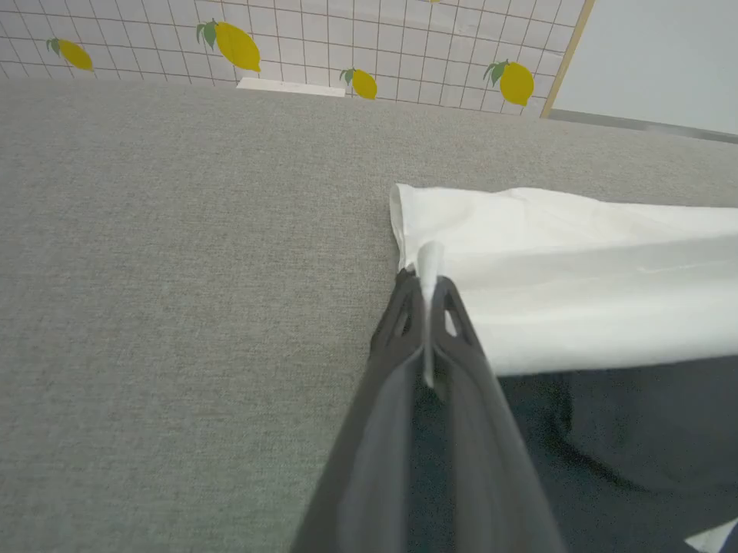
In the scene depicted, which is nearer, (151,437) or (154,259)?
(151,437)

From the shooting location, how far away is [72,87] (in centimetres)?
33.4

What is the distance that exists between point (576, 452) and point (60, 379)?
22.3 centimetres

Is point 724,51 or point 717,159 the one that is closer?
point 717,159

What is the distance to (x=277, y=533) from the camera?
0.143 metres

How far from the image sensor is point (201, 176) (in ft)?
0.843

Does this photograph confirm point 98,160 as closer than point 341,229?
No

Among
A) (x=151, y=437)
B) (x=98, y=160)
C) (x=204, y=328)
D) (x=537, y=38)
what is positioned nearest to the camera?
(x=151, y=437)

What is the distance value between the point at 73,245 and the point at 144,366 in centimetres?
9.2

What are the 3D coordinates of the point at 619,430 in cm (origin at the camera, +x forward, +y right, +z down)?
(15.9, 11.2, 6.9)

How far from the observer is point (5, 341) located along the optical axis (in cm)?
18.4

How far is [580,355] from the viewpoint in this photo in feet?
0.509

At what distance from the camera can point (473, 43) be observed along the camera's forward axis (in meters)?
0.703

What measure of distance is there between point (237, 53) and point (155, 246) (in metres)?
0.695

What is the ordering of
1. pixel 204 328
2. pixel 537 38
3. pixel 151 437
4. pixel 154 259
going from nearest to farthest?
pixel 151 437
pixel 204 328
pixel 154 259
pixel 537 38

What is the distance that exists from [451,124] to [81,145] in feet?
0.905

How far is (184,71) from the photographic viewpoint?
2.578 feet

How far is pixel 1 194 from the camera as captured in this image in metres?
0.242

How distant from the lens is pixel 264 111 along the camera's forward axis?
0.319 metres

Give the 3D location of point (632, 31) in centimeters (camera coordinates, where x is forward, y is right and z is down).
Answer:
(79.2, 61.6, -58.0)

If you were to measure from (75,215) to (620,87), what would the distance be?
1.153 metres

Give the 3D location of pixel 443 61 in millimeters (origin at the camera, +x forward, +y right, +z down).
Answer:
(733, 149, -434)

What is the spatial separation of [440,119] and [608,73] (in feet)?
2.794
